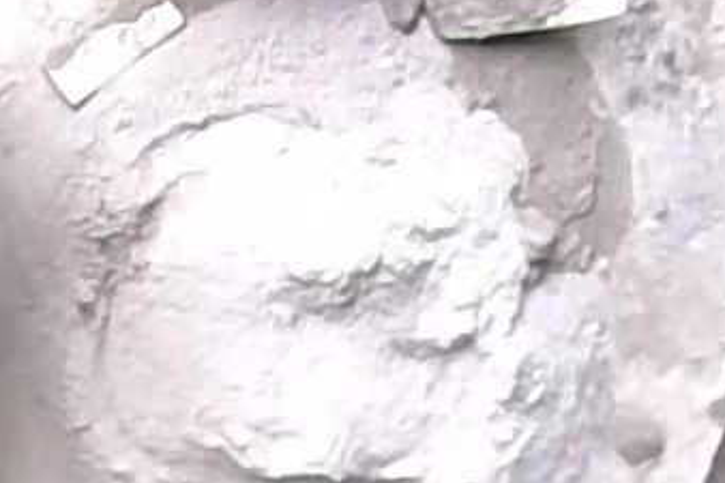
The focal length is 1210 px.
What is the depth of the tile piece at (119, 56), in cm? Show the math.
Endpoints: (58, 94), (175, 5)
Real size ~ 10.7 cm
Size in pixels = sqrt((175 - 58)**2 + (94 - 5)**2) = 147 px
Depth = focal length * real size / size in pixels = 1210 * 10.7 / 147 = 88.1 cm
